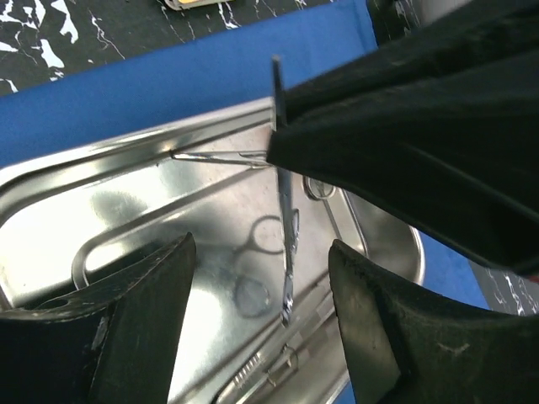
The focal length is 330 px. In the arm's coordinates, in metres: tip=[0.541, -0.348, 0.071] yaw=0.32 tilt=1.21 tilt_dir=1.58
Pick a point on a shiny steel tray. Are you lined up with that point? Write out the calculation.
Shiny steel tray: at (88, 209)
Spot straight below the gripper: (259, 246)
Gap right in the image: about -0.062 m
Gap up in the image: about 0.015 m
Image right, in the arm's axes = (cos(yaw), sin(yaw)) = (cos(0.32), sin(0.32)) = (0.949, 0.315)
Image up, in the arm's axes = (-sin(yaw), cos(yaw)) = (-0.315, 0.949)
Move = gap right * image right + gap up * image up = -0.062 * (0.949, 0.315) + 0.015 * (-0.315, 0.949) = (-0.064, -0.005) m
New position = tip + move = (0.541, -0.348) + (-0.064, -0.005) = (0.477, -0.353) m
Length of the move = sqrt((-0.064)^2 + (-0.005)^2) = 0.064 m
Lined up (within 0.02 m)? 0.064 >= 0.02, so no
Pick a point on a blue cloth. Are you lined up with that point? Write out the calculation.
Blue cloth: at (220, 71)
Spot straight below the gripper: (259, 246)
Gap right in the image: about 0.001 m
Gap up in the image: about 0.114 m
Image right, in the arm's axes = (cos(yaw), sin(yaw)) = (cos(0.32), sin(0.32)) = (0.949, 0.315)
Image up, in the arm's axes = (-sin(yaw), cos(yaw)) = (-0.315, 0.949)
Move = gap right * image right + gap up * image up = 0.001 * (0.949, 0.315) + 0.114 * (-0.315, 0.949) = (-0.035, 0.109) m
New position = tip + move = (0.541, -0.348) + (-0.035, 0.109) = (0.506, -0.239) m
Length of the move = sqrt((-0.035)^2 + 0.109^2) = 0.114 m
Lined up (within 0.02 m)? 0.114 >= 0.02, so no
